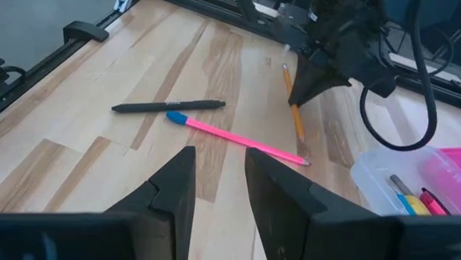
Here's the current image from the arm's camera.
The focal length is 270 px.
1. Which way must the yellow pencil at (300, 132) move, left or right in the image, to line up with the gripper?
left
2. The location of the black pen at (201, 104): how do I move the yellow pencil at (300, 132) there, using the camera's left/right, up/down and forward/back? Answer in m. A rough figure will do. Use signs: + is right and down and forward.
(-0.13, -0.04, -0.02)
